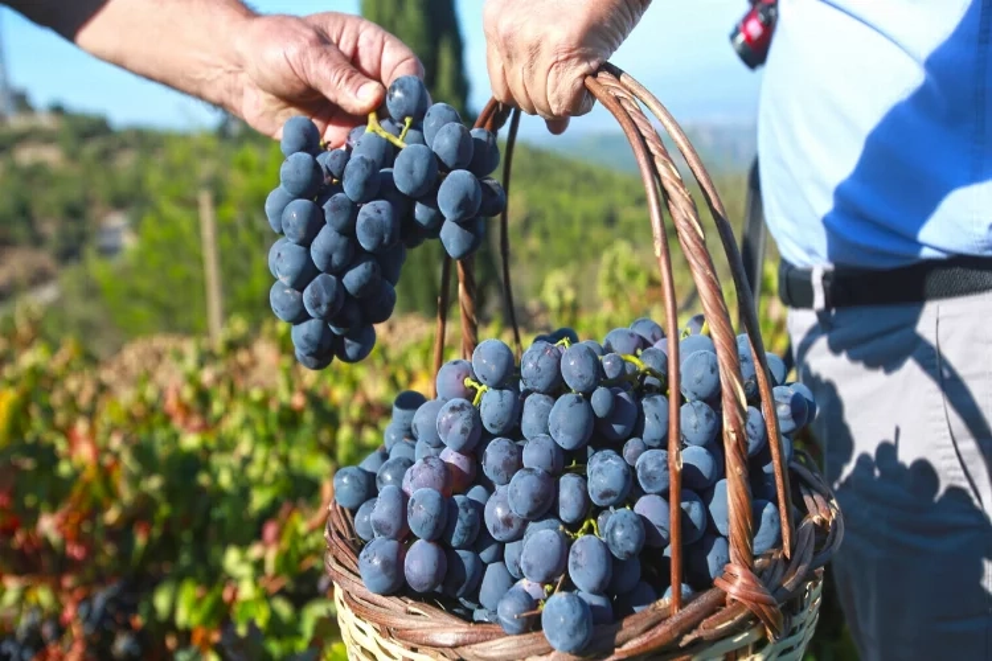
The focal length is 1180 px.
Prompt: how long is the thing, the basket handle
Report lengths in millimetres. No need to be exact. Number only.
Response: 351

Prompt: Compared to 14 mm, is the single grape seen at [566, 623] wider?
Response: yes

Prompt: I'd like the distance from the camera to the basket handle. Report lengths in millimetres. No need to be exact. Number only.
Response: 702

